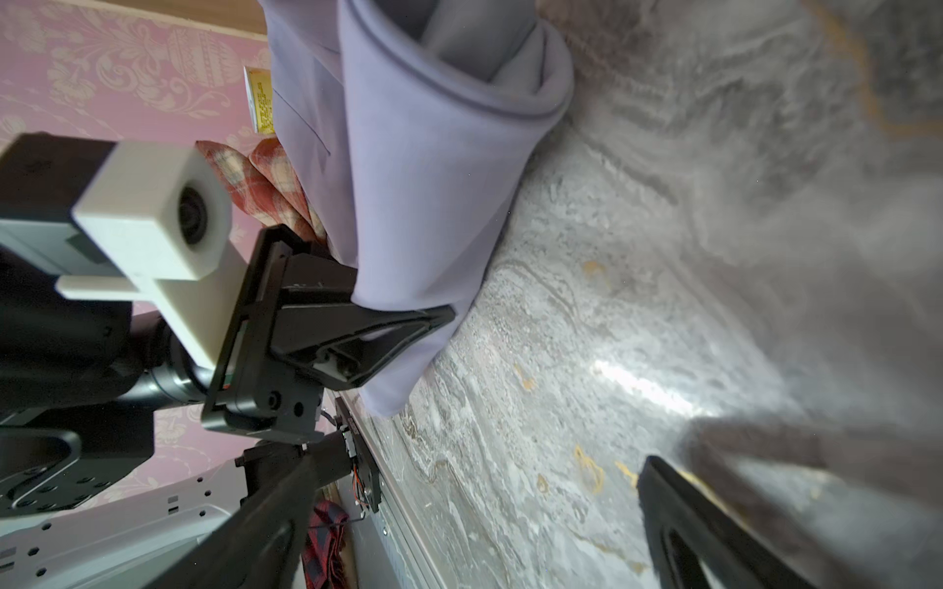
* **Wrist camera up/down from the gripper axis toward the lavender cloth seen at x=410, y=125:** up
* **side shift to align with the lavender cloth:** left 15 millimetres
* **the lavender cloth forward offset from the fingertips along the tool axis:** 25 millimetres
